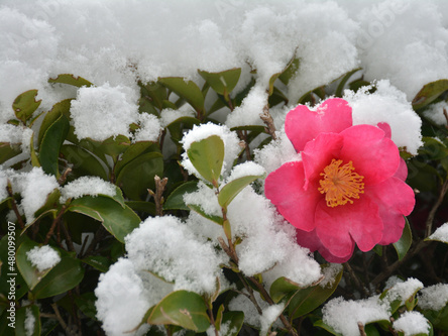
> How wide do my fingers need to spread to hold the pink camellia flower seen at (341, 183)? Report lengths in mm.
Around 70 millimeters, I'd say.
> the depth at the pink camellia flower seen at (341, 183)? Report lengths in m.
About 0.259 meters.
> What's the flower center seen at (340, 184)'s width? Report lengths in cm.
Around 2.0 centimeters, I'd say.
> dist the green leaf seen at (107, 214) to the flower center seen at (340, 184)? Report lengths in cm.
10.7 centimeters or so.
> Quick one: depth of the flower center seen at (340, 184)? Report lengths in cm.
Maybe 25.9 centimeters.
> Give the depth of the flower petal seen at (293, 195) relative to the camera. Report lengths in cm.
Its depth is about 25.1 centimeters.
